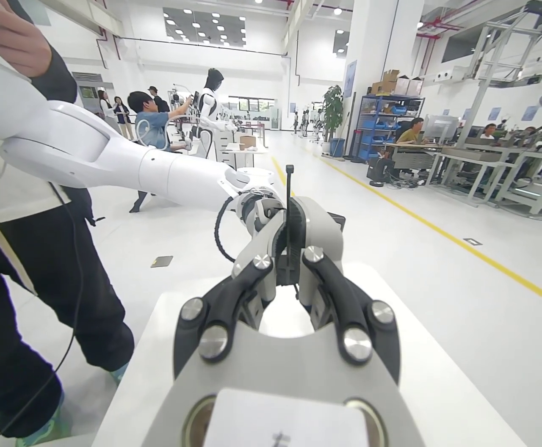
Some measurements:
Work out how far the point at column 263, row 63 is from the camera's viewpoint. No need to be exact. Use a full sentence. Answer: The point at column 263, row 63 is at a depth of 634 cm.
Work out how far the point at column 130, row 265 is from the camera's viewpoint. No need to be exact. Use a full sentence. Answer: The point at column 130, row 265 is at a depth of 145 cm.
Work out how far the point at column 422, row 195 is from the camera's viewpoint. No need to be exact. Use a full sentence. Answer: The point at column 422, row 195 is at a depth of 321 cm.
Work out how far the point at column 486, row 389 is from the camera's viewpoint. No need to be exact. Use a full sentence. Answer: The point at column 486, row 389 is at a depth of 88 cm.
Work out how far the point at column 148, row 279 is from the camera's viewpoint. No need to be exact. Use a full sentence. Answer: The point at column 148, row 279 is at a depth of 135 cm.
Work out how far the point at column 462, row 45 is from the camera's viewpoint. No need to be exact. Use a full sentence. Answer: The point at column 462, row 45 is at a depth of 502 cm.
